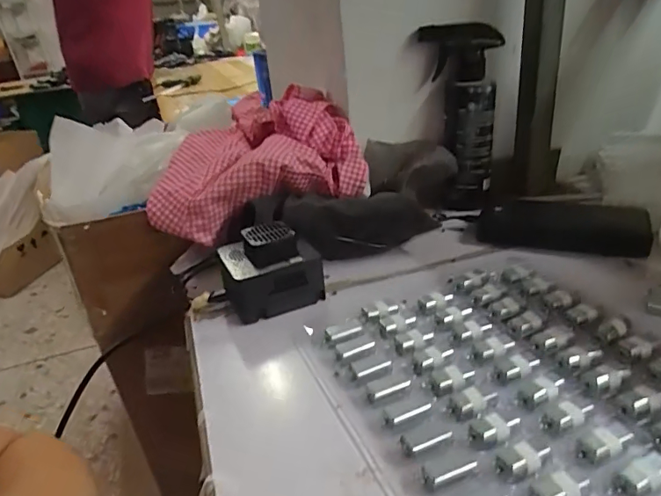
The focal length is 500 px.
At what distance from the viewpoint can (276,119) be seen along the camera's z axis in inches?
22.83

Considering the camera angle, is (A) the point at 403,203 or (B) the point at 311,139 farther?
(B) the point at 311,139

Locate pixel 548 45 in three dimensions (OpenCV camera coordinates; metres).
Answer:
(0.232, -0.216, 0.534)

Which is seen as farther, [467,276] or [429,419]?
[467,276]

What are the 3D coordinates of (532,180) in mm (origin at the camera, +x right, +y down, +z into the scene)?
(235, -78, 583)

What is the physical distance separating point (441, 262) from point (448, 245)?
35 mm

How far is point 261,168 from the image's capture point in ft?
1.645

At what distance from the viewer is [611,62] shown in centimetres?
66.2

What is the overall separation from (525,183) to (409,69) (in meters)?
0.194

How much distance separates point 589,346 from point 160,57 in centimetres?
242.9

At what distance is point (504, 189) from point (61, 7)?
79.74 inches

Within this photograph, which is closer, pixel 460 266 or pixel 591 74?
pixel 460 266

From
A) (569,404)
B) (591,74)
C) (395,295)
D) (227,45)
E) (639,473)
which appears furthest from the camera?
(227,45)

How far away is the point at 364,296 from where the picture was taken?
43.5 cm

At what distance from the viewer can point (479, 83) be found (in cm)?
54.6

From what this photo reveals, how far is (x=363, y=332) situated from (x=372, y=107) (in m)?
0.482

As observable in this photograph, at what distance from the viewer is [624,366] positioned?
0.328 m

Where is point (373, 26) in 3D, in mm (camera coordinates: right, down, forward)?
(41, -212, 479)

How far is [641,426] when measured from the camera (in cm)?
28.4

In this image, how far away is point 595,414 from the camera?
0.293 metres

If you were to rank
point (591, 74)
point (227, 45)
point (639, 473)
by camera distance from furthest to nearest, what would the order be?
1. point (227, 45)
2. point (591, 74)
3. point (639, 473)

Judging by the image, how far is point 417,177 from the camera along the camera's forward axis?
57.9 cm

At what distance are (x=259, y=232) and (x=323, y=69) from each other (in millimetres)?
464
